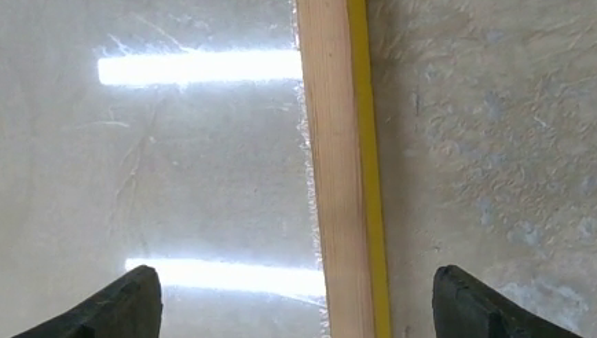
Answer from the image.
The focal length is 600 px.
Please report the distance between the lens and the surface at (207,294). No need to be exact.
about 22cm
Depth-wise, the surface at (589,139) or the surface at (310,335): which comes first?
the surface at (589,139)
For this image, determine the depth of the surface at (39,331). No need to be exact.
about 10cm
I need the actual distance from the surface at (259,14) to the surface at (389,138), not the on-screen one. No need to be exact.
about 6cm
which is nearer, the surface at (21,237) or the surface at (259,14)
the surface at (259,14)
